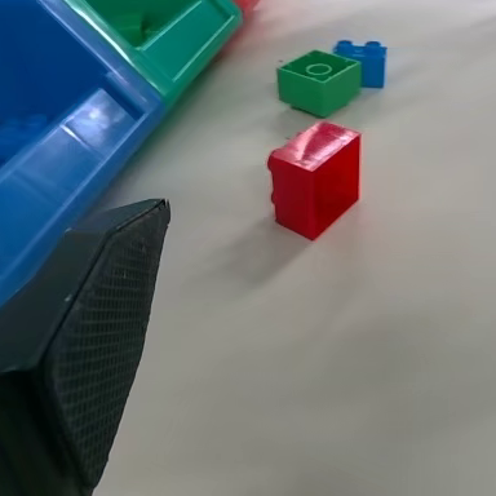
Reading the photo row by row from the top, which of the small green plastic brick @ (320,82) or the red block @ (314,172) would you reach first?
the small green plastic brick
With fake shallow focus locked on the nearest part of the scene, which of the small green plastic brick @ (320,82) or the red block @ (314,172) would look crisper?
the red block
Of the statements the red block @ (314,172) is nearer or the small green plastic brick @ (320,82) is nearer, regarding closeness to the lens, which one is an error?
the small green plastic brick is nearer
